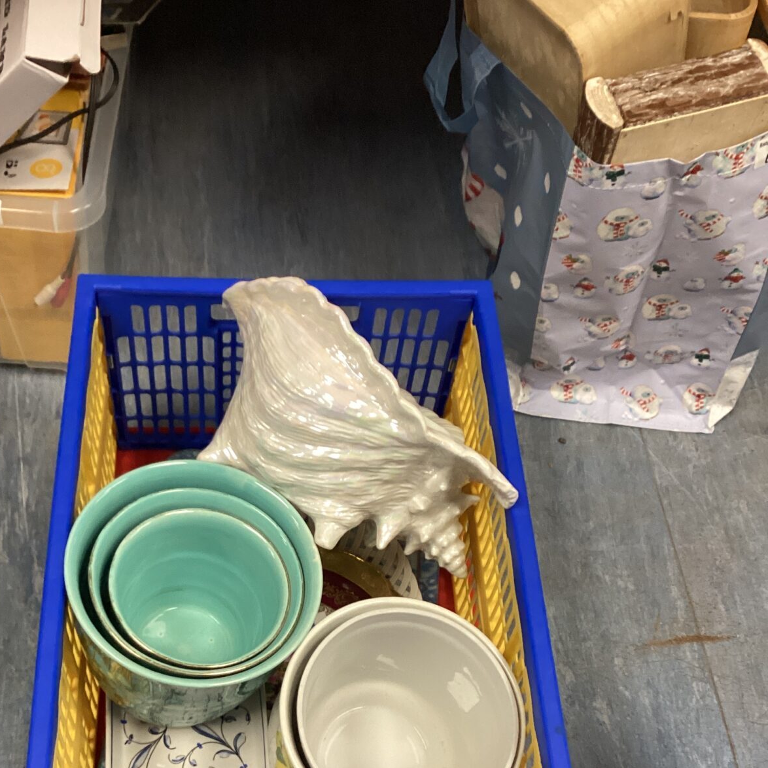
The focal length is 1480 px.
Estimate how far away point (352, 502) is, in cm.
103.2
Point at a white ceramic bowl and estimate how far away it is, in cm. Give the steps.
Pixel: (410, 713)
Endpoints: (295, 659), (519, 761)
Apparent span = √((519 - 295)² + (761 - 659)²) = 246 px
Physical span ≈ 17.3 cm
Depth = focal length × physical span / apparent span = 1480 × 17.3 / 246 = 104.1 cm
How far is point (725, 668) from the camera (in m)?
1.187
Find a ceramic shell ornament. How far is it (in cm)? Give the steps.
Pixel: (341, 427)
Endpoints: (225, 301), (464, 549)
Apparent span = √((464 - 225)² + (549 - 301)²) = 344 px
Physical span ≈ 23.6 cm
Depth = focal length × physical span / apparent span = 1480 × 23.6 / 344 = 101.5 cm
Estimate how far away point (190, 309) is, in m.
1.128
